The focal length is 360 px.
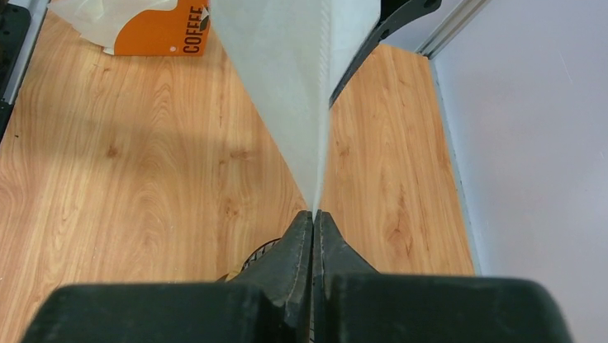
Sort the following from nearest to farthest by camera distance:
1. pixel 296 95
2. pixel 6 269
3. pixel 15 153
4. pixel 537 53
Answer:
pixel 296 95
pixel 6 269
pixel 15 153
pixel 537 53

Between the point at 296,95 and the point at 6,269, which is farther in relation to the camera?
the point at 6,269

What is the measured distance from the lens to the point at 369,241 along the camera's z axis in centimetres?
55.8

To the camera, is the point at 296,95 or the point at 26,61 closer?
the point at 296,95

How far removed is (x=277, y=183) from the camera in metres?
0.540

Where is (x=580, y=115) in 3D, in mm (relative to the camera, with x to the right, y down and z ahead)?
(412, -83, 515)

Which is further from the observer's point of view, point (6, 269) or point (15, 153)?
point (15, 153)

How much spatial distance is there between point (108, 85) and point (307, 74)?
462mm

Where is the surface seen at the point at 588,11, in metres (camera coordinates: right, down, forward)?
(0.432, -0.244, 0.528)

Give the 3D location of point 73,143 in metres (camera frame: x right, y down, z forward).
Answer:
(-0.293, -0.036, 0.455)

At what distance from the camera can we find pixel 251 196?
0.515 meters

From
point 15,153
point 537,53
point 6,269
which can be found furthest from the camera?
point 537,53

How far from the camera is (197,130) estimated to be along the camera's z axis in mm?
526

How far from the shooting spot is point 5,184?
0.409 metres

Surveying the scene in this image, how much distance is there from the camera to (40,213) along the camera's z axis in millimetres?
409

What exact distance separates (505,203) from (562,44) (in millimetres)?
271

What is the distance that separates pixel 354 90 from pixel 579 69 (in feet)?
1.171

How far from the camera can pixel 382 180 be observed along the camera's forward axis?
2.030 ft

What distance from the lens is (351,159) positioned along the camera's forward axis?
0.613 meters

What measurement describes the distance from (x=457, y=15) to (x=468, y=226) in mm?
454

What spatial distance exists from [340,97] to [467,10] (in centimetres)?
35.3

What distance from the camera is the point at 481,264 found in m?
0.629

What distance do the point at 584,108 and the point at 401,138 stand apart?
0.284m
